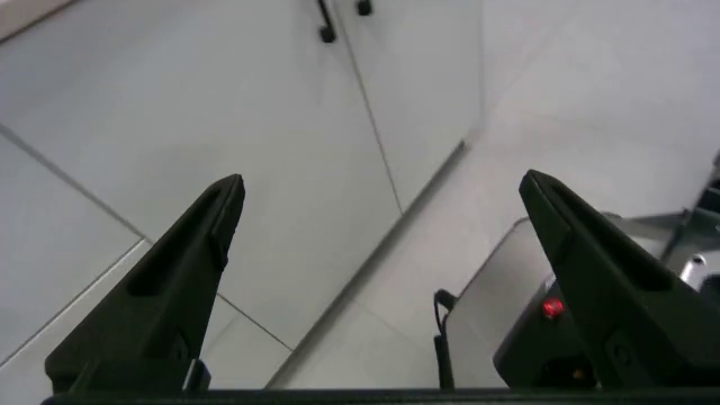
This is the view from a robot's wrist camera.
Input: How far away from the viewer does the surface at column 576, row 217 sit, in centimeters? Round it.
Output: 10 cm.
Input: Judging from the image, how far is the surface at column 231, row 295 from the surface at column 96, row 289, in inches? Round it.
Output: 7 in.
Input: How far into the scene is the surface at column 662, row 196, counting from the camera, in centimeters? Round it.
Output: 84 cm.
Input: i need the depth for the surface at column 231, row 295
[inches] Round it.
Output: 22 in.
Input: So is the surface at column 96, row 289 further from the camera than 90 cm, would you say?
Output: No.
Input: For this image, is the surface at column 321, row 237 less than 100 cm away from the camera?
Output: Yes.
